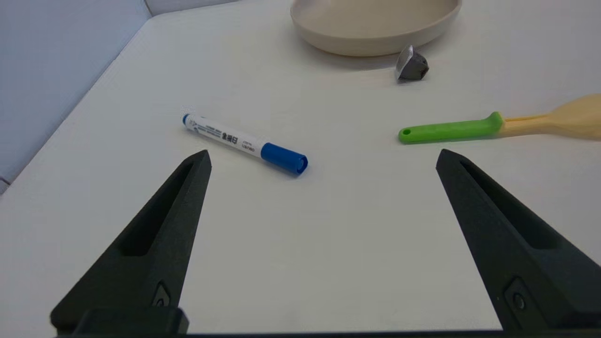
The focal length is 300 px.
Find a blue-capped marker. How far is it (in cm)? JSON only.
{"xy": [244, 143], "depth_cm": 26.8}
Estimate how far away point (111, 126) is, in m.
0.344
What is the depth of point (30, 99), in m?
0.339
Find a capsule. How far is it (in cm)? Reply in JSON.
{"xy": [412, 64], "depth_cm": 29.8}
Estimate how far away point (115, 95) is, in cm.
39.1
